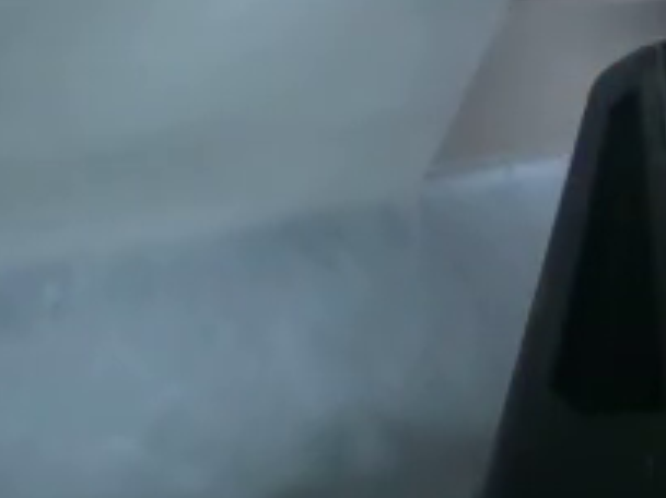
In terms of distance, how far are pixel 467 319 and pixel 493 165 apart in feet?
0.465

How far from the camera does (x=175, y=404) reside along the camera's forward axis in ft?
2.988

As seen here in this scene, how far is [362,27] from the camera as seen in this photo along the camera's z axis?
56.1cm

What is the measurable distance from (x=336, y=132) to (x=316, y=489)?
1.100 ft

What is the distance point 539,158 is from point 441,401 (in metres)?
0.245

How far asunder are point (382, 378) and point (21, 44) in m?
0.511

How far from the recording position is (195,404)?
913mm

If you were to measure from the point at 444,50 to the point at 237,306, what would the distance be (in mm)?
385

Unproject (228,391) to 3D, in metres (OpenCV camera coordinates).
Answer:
(-0.077, 0.112, 0.920)

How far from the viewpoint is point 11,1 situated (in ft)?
1.560

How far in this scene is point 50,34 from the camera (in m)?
0.511

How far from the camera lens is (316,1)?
52.2 centimetres

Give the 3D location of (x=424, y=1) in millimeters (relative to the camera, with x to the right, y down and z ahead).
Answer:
(46, -125, 542)

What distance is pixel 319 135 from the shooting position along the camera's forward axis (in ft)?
2.361

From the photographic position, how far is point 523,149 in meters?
0.931

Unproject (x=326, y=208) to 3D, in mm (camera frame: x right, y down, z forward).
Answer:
(-2, -33, 887)

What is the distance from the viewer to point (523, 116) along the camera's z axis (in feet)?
2.923

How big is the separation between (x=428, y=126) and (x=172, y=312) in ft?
0.963
